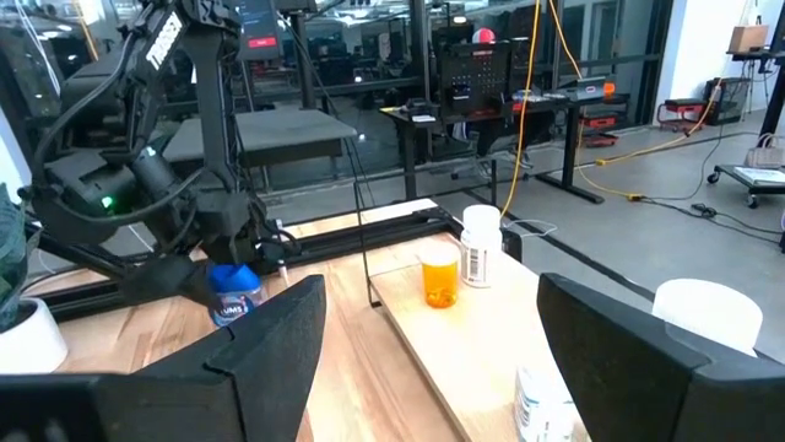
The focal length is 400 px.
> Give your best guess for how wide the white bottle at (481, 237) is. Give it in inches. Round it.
About 2 in, judging by the image.
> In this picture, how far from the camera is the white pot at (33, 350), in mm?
Its depth is about 455 mm.
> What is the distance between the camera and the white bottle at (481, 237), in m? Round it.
Roughly 0.48 m.
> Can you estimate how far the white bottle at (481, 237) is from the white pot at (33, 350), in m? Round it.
Close to 0.54 m.
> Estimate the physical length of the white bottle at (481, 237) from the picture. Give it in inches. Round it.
Looks like 4 in.
